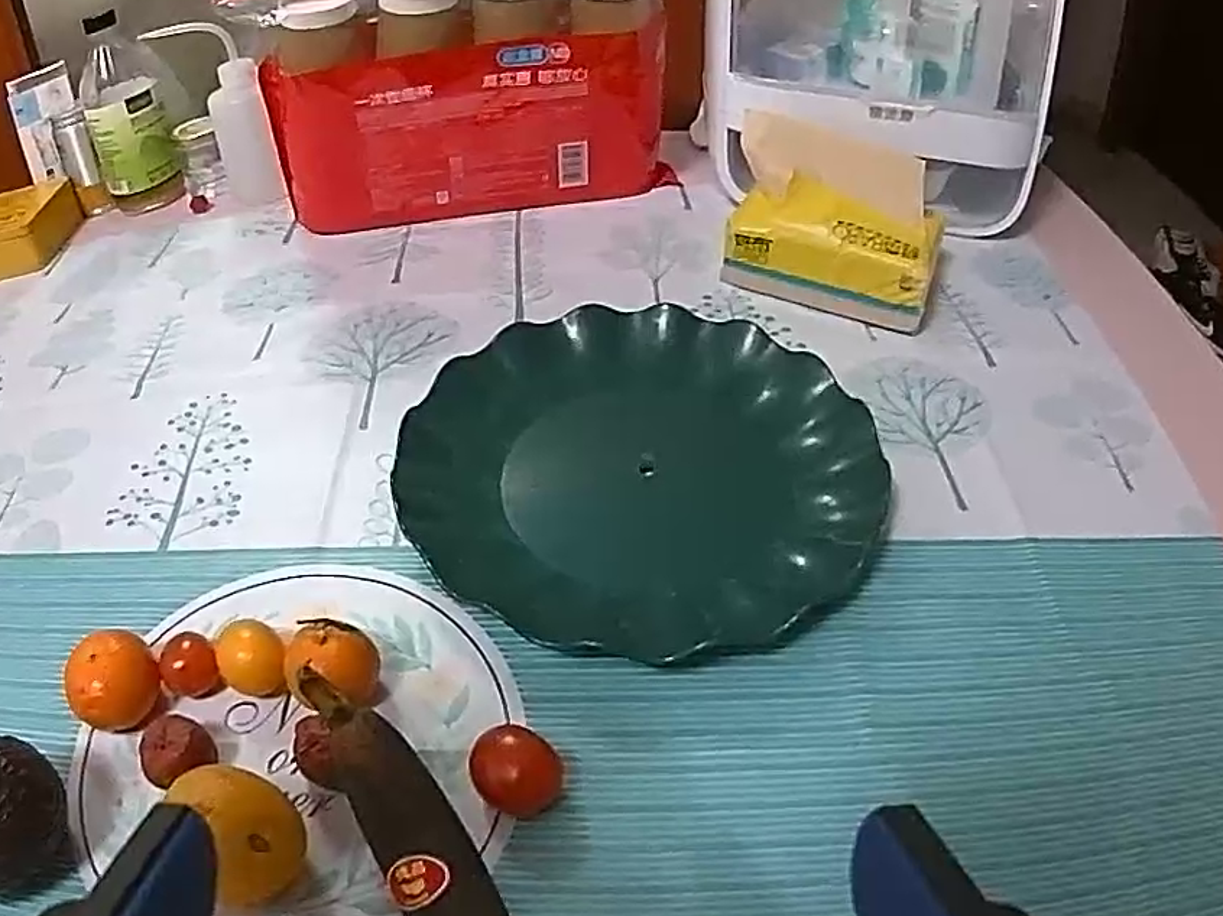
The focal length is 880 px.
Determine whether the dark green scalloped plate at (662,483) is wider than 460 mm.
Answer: No.
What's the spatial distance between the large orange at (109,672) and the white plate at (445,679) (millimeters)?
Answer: 147 mm.
